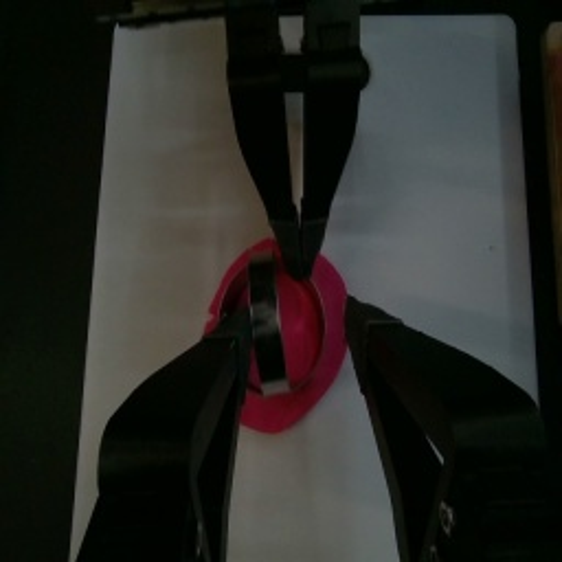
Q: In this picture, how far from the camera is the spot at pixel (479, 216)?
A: about 21 centimetres
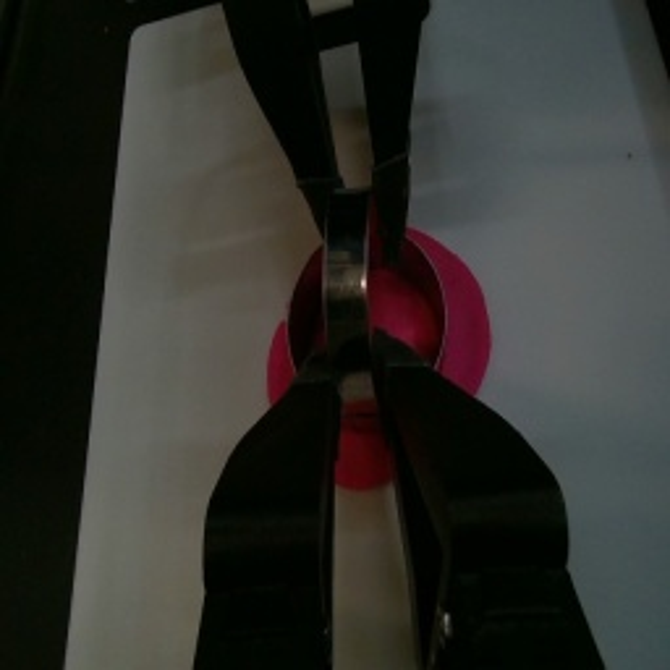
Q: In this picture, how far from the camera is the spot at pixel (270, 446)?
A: about 9 centimetres
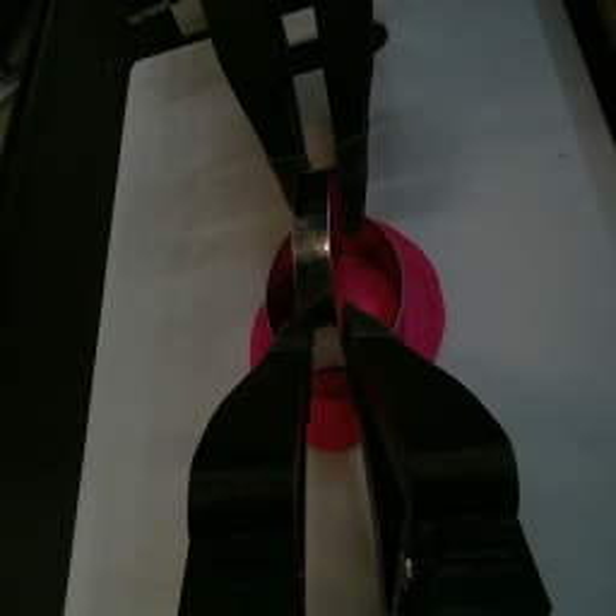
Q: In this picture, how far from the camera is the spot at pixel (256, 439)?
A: about 8 centimetres
